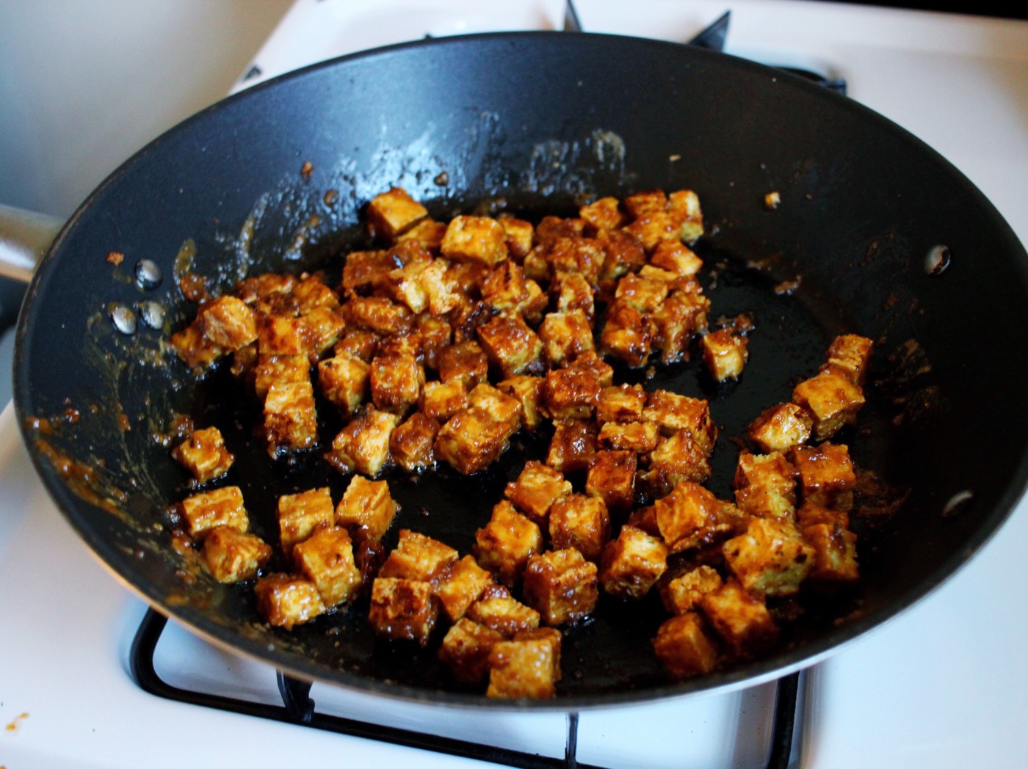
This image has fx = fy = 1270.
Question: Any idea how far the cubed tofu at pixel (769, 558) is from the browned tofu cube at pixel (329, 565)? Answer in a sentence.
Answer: They're about 11.5 centimetres apart.

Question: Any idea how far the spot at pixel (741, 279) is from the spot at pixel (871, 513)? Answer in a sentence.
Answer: They're about 10.8 centimetres apart.

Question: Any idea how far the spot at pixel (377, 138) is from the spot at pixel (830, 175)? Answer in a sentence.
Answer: They're about 15.6 centimetres apart.

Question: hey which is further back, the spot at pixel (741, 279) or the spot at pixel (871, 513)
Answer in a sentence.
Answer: The spot at pixel (741, 279) is further away.

